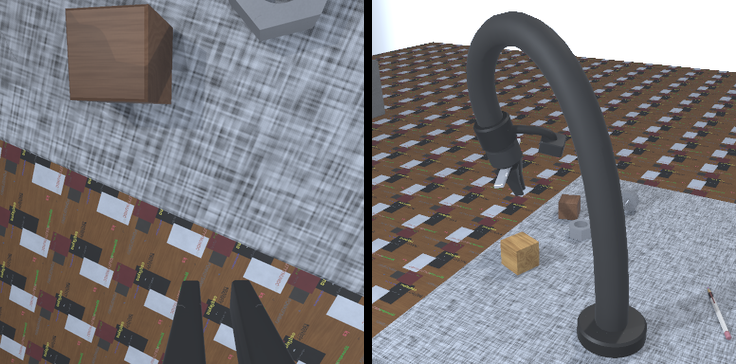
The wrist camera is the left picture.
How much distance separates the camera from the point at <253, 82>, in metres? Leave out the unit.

0.141

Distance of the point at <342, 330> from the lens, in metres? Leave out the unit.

0.855

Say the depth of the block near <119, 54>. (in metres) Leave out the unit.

0.118

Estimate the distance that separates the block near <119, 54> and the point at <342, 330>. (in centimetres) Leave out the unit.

100.0

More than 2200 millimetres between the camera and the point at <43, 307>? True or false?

false

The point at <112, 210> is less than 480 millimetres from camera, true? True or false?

false

